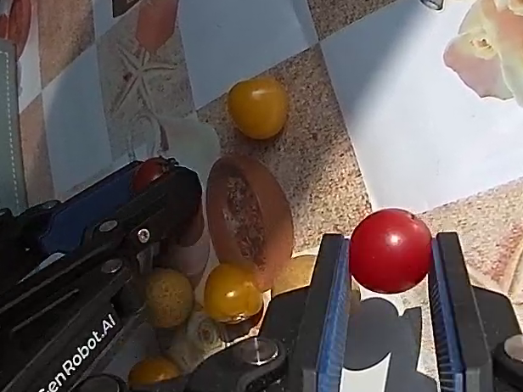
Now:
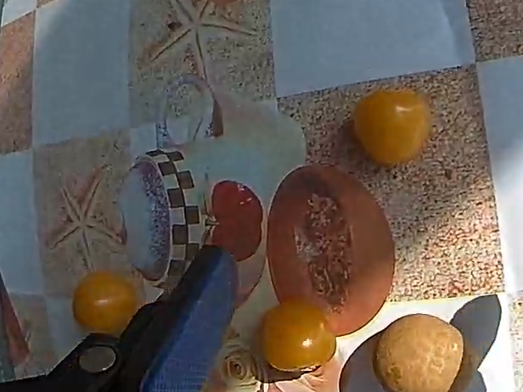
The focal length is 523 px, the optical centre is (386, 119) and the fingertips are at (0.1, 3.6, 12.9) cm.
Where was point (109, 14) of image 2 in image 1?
[87, 81]
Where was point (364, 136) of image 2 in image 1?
[237, 122]
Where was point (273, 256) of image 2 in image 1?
[214, 235]
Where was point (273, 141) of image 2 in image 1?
[199, 144]
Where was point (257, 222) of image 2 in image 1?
[198, 211]
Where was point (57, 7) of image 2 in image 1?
[54, 86]
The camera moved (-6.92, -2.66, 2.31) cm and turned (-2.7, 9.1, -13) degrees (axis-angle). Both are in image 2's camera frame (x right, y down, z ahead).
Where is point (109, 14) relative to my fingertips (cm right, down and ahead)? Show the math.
Match in image 1: (87, 81)
Lens distortion: too large to triangulate
Depth by eye: about 18.7 cm
Right of the camera: about -11.1 cm
Down from the camera: about -4.2 cm
From the fingertips = (right, down, depth) - fingertips = (-11.1, -4.2, 18.7) - (0.1, 3.6, 12.9) = (-11.2, -7.8, 5.8) cm
If I closed now, would that point be between the fingertips? no
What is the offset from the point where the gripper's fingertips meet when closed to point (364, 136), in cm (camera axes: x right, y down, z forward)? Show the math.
Match in image 1: (237, 122)
Lens distortion: small
Corrected for the turn = (237, 122) rotated by (2.7, -9.1, 13) degrees = (149, 51)
Parallax in x = 149 - 364 = -215 px
Pixels from centre = 149 - 386 = -237 px
Depth = (focal length * move right - pixels from centre * move ahead) / parallax = (523 * (-6.92) - (-237) * 2.31) / (-215) = (-3619.16 - (-547.47)) / (-215) = -3071.69 / (-215) = 14.3 cm
Right of the camera = (x - centre x) * depth / focal length = (364 - 386) * 14.3 / 523 = -0.6 cm
Down from the camera = (y - centre y) * depth / focal length = (136 - 119) * 14.3 / 523 = 0.5 cm
From the fingertips = (right, down, depth) - fingertips = (-0.6, 0.5, 14.3) - (0.1, 3.6, 12.9) = (-0.7, -3.1, 1.4) cm
If I closed now, would that point be between the fingertips? no
